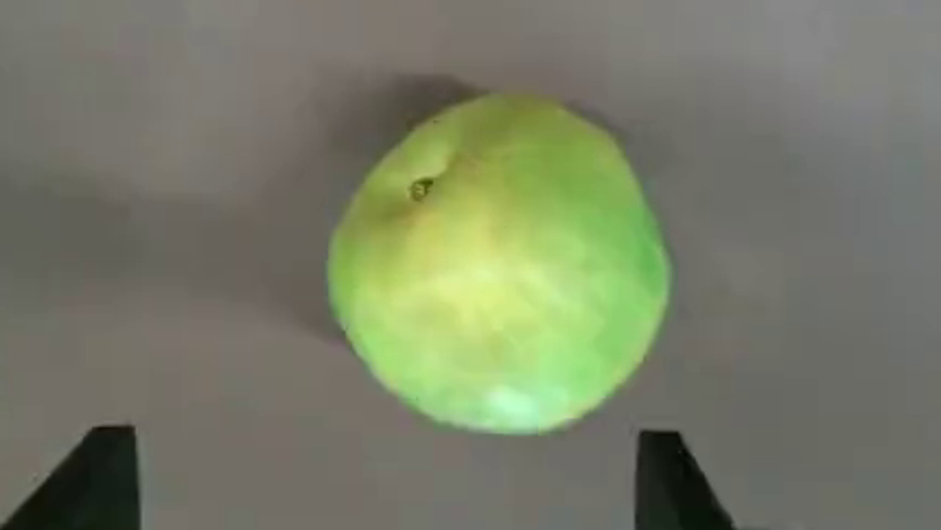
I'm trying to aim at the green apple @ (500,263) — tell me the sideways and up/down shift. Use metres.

right 0.021, then up 0.026

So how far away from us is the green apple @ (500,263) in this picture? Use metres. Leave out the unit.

0.184

